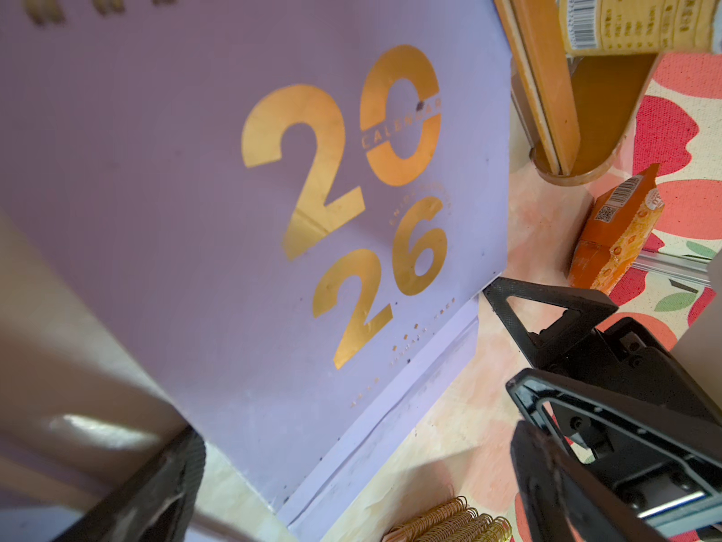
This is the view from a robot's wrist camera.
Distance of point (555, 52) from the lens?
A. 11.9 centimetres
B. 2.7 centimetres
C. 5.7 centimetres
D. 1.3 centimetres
A

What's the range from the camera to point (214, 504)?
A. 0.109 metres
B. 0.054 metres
A

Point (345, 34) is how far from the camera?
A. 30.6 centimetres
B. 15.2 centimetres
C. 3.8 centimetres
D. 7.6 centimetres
D

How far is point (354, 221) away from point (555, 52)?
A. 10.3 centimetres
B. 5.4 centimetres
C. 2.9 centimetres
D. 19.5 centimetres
A

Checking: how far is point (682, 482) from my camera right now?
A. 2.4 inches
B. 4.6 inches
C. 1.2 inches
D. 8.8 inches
B

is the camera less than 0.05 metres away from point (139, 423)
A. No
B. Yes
A

